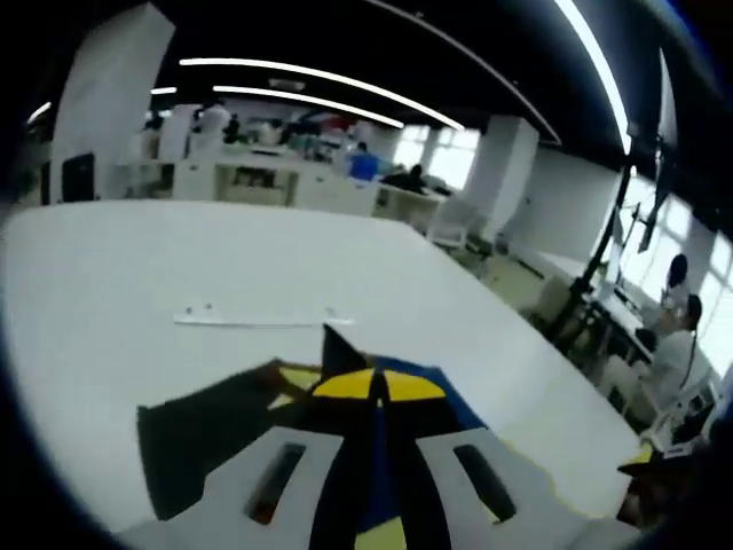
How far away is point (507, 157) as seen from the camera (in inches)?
135.59

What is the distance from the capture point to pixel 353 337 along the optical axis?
35.0 cm

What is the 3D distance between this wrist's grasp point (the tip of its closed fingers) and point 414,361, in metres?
0.234

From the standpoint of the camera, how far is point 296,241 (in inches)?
23.38

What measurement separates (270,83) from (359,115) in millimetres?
2468

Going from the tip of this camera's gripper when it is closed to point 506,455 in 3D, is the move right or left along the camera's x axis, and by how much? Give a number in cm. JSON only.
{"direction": "right", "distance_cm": 3.9}

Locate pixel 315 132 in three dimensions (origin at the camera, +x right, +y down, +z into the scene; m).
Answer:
(-1.453, -3.302, 5.052)

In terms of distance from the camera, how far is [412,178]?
2533 millimetres

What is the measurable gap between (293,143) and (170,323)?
5.690 meters

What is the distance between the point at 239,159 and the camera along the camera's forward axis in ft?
5.980

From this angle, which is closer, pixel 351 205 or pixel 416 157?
pixel 351 205

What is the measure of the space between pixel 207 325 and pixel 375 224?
29.14 inches

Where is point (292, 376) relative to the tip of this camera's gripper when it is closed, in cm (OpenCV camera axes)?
(-9.3, 7.1, 12.5)

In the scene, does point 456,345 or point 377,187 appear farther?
point 377,187

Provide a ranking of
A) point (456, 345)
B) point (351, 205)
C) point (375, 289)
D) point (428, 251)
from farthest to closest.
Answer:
point (351, 205) > point (428, 251) > point (375, 289) > point (456, 345)

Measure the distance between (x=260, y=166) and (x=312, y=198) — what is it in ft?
1.834

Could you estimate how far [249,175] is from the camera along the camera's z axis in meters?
3.764

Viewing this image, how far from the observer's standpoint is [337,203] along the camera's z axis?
7.174 ft

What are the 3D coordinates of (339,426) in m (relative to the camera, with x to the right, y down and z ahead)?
(-0.011, 0.047, 0.061)

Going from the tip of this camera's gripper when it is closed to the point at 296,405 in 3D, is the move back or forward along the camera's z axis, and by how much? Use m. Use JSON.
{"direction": "forward", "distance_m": 0.095}

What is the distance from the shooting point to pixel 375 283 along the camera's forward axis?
514 millimetres

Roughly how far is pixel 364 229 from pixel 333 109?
6.011m

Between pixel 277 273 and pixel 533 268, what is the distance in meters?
4.812

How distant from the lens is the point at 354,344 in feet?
1.109

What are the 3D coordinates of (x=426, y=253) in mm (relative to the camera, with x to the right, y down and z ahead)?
(164, -54, 784)

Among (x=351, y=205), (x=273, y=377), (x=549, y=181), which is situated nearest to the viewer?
(x=273, y=377)

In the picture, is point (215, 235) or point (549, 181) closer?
point (215, 235)
